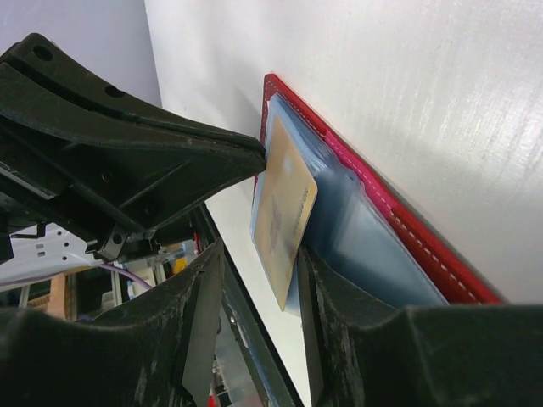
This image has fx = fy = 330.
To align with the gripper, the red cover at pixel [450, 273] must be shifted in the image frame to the left.
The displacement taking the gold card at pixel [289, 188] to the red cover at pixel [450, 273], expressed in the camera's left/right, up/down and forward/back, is 4 centimetres right, 3 centimetres down and 6 centimetres back.
